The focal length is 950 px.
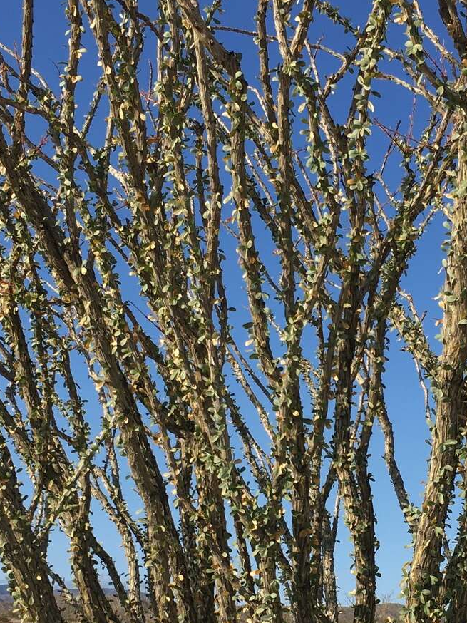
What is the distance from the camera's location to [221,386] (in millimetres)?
2460

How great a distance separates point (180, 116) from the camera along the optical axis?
8.71ft

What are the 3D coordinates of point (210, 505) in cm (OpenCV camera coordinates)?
(-6, 51, 249)

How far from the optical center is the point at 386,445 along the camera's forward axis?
3.24 meters

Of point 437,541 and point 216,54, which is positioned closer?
point 437,541

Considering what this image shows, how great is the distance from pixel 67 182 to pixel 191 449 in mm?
781

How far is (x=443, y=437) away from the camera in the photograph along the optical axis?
80.3 inches

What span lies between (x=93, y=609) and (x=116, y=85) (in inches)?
60.7

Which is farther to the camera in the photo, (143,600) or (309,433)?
(143,600)

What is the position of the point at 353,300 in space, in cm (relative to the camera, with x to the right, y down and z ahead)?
(30, -3, 240)

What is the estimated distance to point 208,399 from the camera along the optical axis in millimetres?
2451

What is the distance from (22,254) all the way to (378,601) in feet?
4.86

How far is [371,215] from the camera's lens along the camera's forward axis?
275 centimetres

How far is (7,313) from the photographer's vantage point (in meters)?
3.09

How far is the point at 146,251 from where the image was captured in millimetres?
2544

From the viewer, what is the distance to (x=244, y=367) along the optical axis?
8.96 ft

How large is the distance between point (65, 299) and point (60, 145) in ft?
1.36

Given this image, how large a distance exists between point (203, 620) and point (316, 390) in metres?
0.82

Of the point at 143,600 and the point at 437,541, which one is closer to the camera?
the point at 437,541

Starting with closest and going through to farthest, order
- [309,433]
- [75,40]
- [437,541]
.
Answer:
[437,541], [309,433], [75,40]

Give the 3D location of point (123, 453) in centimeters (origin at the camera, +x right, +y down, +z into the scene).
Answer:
(-30, 39, 259)

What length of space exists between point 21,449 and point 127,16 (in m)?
1.33

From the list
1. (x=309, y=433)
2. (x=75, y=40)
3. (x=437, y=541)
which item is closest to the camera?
(x=437, y=541)
